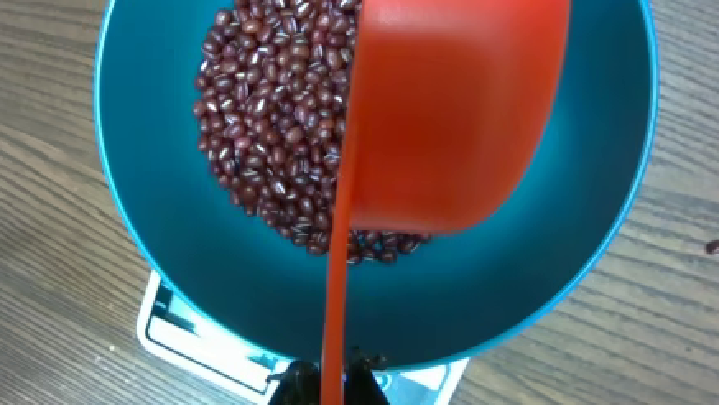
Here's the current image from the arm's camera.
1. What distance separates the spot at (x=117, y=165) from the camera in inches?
6.7 inches
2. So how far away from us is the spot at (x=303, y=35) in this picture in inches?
7.9 inches
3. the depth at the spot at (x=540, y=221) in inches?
7.3 inches
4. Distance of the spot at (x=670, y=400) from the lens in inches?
9.8 inches
